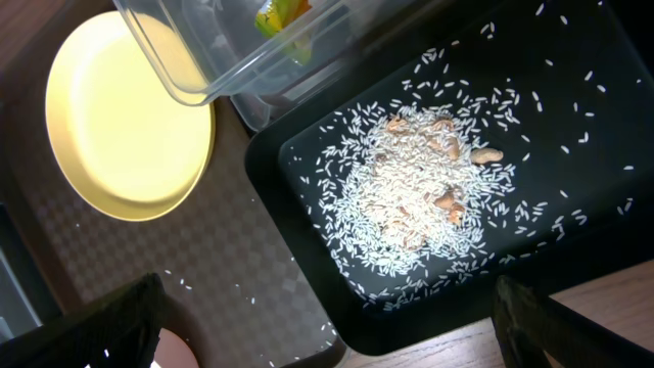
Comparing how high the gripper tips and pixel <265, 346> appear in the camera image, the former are higher.
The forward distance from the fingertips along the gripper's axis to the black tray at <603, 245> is 4 in.
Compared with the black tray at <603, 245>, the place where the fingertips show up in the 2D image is lower.
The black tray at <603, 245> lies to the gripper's right.
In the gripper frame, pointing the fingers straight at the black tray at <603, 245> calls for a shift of 7 in right and 2 in down.
